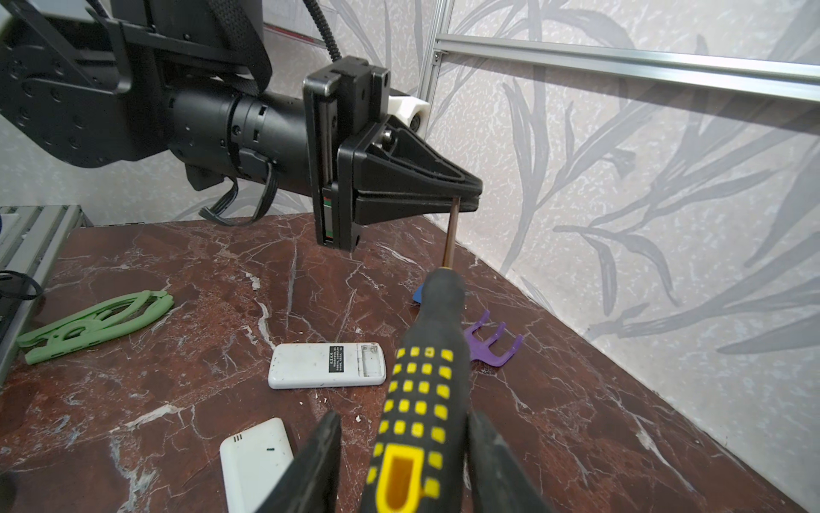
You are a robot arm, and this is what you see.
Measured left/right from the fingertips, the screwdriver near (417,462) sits 0.005 m to the right.
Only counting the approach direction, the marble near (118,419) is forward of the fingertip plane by 0.120 m.
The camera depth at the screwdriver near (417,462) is 0.069 m.
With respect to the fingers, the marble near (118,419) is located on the left.
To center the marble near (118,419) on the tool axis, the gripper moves 0.262 m to the left and 0.161 m down.
